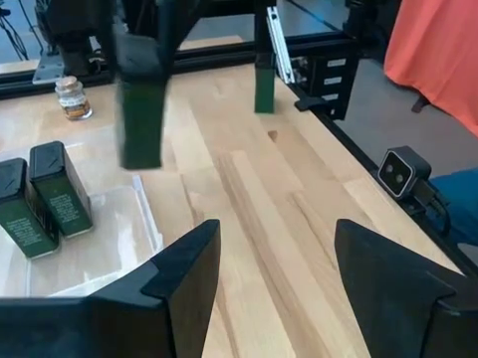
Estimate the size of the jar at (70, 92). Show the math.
Physical size ≈ 6.4 cm
Endpoints: (65, 78), (80, 119)
Size in pixels = √((80 − 65)² + (119 − 78)²) = 44 px
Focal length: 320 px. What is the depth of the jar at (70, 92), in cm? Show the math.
Distance = focal length × physical size / size in pixels = 320 × 6.4 / 44 = 46.5 cm
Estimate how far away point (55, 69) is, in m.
0.609
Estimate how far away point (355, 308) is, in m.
0.090
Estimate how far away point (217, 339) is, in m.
0.265
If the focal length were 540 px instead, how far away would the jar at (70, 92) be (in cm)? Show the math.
Distance = focal length × physical size / size in pixels = 540 × 6.4 / 44 = 78.5 cm
